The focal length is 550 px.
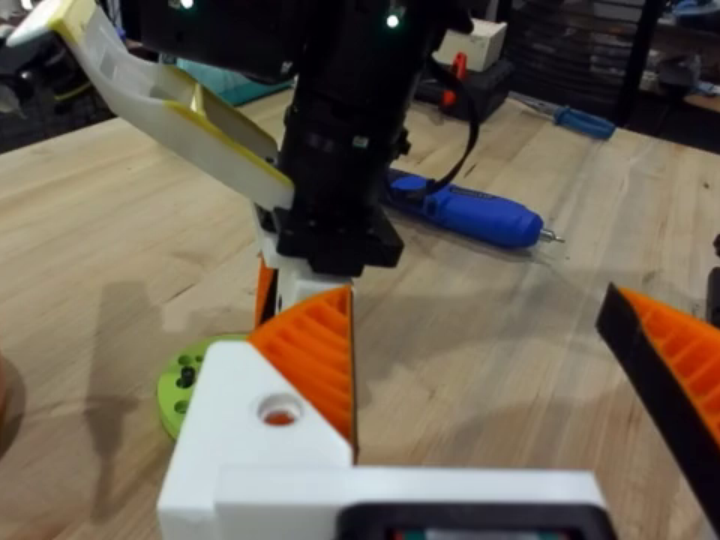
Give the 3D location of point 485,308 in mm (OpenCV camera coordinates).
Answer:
(105, 32, 460)

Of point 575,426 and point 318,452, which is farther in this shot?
point 575,426

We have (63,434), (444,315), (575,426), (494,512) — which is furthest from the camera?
(444,315)

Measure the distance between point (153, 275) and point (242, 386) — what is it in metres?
0.362

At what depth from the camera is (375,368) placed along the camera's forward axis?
15.23 inches

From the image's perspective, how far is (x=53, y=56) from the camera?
0.724ft

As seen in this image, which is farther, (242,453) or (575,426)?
(575,426)

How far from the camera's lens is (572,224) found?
60.3 cm

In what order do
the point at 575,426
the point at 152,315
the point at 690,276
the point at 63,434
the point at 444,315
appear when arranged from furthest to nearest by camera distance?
the point at 690,276 > the point at 444,315 > the point at 152,315 > the point at 575,426 > the point at 63,434

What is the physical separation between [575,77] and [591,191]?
101.5 centimetres

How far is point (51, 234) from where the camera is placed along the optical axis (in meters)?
0.473

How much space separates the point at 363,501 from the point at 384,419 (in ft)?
0.899

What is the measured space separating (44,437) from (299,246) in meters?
0.191

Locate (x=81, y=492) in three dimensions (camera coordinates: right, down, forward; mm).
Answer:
(-147, 118, 285)

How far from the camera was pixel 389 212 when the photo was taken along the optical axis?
0.577 m

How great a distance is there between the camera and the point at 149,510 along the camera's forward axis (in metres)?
0.281

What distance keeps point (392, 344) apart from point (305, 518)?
0.328 meters

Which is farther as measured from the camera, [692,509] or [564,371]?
[564,371]

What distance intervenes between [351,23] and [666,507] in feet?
1.038

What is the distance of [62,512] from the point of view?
0.903 feet

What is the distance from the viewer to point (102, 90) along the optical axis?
22.1 centimetres

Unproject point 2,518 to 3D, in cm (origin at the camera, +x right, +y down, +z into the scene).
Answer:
(-17.9, 12.4, 26.9)

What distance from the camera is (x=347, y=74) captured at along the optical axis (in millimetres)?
247
